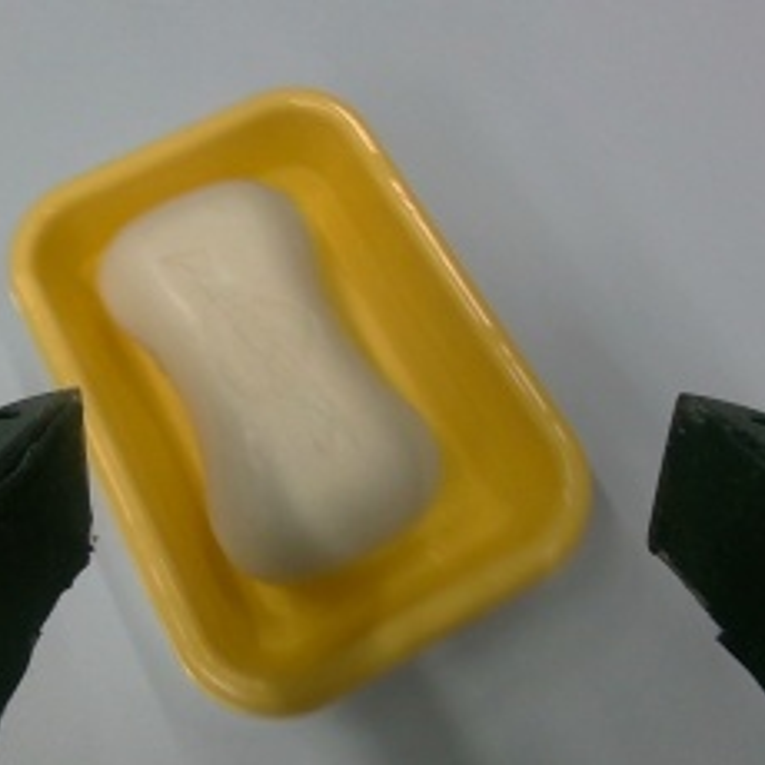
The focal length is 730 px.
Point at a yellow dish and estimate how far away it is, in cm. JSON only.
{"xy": [281, 643], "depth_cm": 15.1}
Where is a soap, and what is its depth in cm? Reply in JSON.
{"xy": [320, 460], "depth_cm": 14.6}
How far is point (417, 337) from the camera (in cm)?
17.7
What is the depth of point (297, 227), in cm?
16.6
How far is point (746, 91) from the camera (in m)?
0.220
